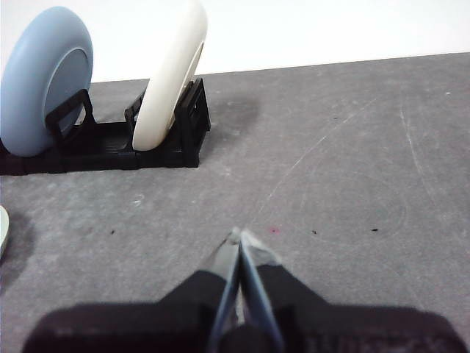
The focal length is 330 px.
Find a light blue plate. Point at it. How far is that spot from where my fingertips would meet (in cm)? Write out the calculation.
Where the fingertips would meet: pixel (240, 239), depth ≈ 13.4 cm
Light blue plate: pixel (49, 65), depth ≈ 36.9 cm
Forward = object depth - fingertip depth = 36.9 - 13.4 = 23.5 cm
Right of the fingertips ≈ -21.2 cm
Down from the fingertips ≈ -14.8 cm
Distance = sqrt(forward^2 + right^2 + down^2) = sqrt(23.5^2 + (-21.2)^2 + (-14.8)^2) = 34.9 cm
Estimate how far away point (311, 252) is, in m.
0.282
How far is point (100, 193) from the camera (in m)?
0.390
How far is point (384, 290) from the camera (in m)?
0.244
